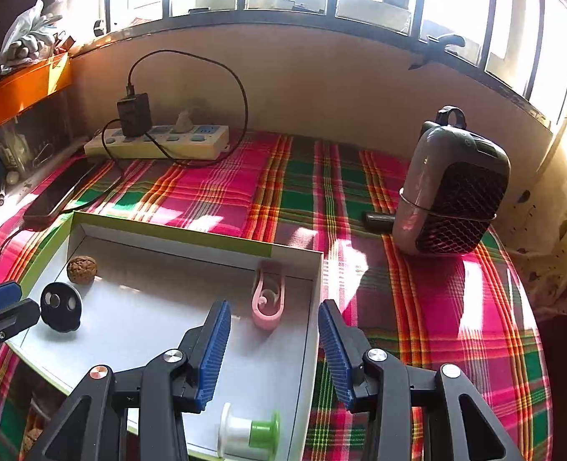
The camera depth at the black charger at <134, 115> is 31.9 centimetres.
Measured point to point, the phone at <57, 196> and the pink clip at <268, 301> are 31.8 centimetres apart.
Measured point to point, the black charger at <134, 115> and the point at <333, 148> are 32.5 centimetres apart.
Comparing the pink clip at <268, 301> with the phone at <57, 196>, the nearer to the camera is the pink clip.
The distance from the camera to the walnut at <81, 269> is 16.1 centimetres.
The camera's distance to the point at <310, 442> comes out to 11.7 centimetres.
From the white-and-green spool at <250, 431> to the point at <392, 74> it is 45.9 centimetres.
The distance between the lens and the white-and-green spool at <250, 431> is 10.1 centimetres.
